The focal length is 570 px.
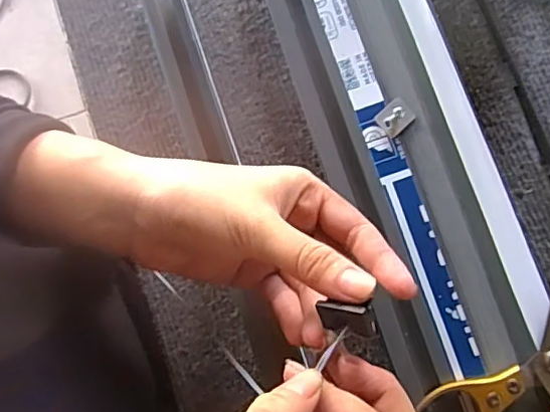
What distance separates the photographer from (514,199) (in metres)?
0.333

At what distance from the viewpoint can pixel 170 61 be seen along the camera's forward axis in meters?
0.367

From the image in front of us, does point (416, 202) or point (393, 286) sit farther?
point (416, 202)

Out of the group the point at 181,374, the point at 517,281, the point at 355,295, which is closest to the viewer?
the point at 355,295

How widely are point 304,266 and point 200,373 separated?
0.136 metres

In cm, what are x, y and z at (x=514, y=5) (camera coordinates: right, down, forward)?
(15.5, -13.0, 35.3)

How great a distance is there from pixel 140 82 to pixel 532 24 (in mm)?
254

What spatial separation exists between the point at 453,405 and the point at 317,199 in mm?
136

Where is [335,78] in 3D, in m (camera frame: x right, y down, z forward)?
(0.037, -0.076, 0.338)

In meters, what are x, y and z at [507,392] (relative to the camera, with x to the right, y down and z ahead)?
(0.120, 0.096, 0.287)

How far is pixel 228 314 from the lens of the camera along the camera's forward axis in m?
0.343

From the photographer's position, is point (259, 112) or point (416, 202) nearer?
point (416, 202)

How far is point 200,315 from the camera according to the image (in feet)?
1.134

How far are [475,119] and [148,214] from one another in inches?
7.69

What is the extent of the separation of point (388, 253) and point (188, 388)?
6.01 inches

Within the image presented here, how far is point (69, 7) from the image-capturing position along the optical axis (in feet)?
1.255

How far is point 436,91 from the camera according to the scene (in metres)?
0.328

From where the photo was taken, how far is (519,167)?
1.101 feet

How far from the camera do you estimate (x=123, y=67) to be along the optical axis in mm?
374

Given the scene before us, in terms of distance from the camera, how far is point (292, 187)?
275 mm

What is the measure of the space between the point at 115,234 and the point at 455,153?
0.189 meters

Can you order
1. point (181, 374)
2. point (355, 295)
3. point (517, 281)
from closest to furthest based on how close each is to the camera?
1. point (355, 295)
2. point (517, 281)
3. point (181, 374)

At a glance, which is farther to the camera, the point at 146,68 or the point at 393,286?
the point at 146,68
